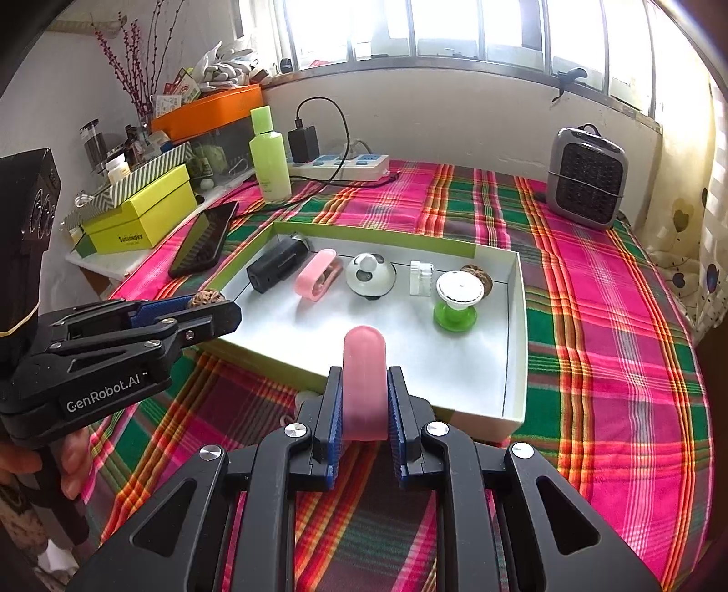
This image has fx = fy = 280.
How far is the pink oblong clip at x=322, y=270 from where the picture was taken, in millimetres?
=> 228 mm
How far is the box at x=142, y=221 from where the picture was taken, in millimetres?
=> 340 mm
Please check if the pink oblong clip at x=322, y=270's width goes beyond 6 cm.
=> no
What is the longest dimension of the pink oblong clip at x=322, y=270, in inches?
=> 1.9 in
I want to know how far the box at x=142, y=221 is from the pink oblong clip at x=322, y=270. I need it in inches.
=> 14.2 in
